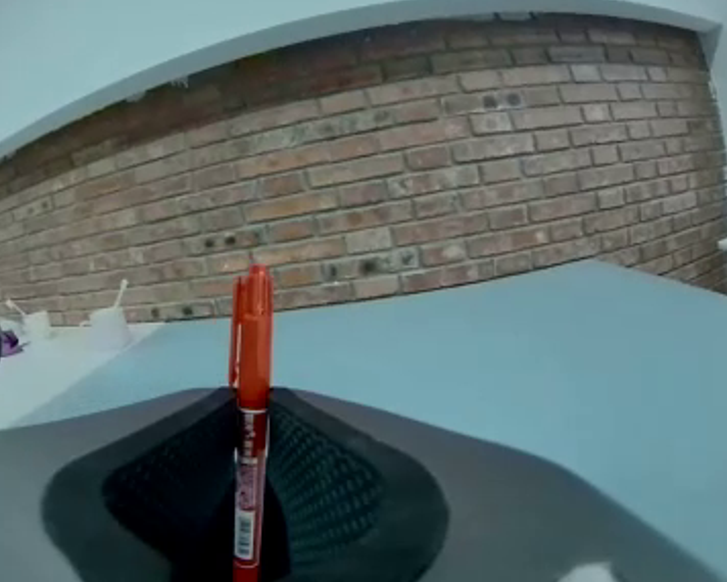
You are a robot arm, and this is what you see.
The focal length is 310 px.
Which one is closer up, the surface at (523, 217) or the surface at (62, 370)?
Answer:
The surface at (62, 370).
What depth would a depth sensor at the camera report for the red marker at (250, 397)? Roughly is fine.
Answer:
0.10 metres.
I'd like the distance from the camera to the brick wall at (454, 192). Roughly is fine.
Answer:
0.74 metres.
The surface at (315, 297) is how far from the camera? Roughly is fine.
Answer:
0.77 metres.
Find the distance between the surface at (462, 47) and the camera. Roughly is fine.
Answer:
0.65 metres.
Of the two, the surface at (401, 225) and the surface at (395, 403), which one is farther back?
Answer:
The surface at (401, 225).
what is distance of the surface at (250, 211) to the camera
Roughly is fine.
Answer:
0.70 metres.
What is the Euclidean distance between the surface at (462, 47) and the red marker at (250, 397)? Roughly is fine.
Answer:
0.88 metres.
